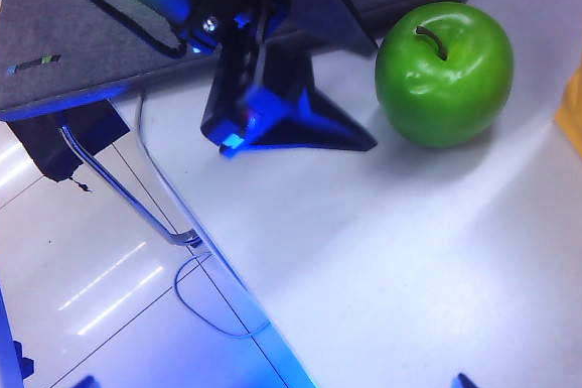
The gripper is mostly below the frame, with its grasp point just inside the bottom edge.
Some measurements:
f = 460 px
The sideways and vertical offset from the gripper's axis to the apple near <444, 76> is 0.073 metres right and 0.011 metres up.
